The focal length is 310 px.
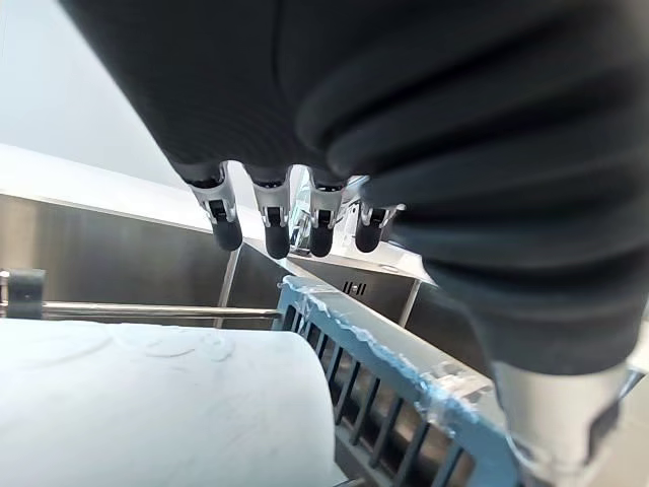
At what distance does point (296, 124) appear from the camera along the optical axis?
69 millimetres

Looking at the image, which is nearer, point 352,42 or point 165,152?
point 352,42

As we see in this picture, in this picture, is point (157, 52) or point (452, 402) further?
point (452, 402)

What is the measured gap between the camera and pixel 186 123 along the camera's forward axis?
0.07 m

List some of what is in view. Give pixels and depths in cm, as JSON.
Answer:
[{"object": "white cup", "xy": [153, 406], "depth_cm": 10.3}, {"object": "rack", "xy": [406, 386], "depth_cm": 13.5}]

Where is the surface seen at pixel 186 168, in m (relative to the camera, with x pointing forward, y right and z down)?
(0.104, -0.048, -0.028)

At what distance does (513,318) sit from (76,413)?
4.96 inches

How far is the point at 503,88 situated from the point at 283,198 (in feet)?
0.39

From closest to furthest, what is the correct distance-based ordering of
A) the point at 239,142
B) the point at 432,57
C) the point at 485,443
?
1. the point at 432,57
2. the point at 239,142
3. the point at 485,443

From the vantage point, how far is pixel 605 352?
0.06 m

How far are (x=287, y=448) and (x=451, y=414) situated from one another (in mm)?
61

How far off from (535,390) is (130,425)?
0.12 metres

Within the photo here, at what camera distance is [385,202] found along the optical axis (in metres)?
0.07

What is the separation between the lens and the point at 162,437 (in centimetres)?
9.8

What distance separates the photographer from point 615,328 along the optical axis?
61 millimetres

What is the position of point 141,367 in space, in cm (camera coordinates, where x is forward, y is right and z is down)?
(11.2, -6.8, 4.0)

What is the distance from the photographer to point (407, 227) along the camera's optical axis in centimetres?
7.7

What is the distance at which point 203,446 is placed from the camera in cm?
10.0
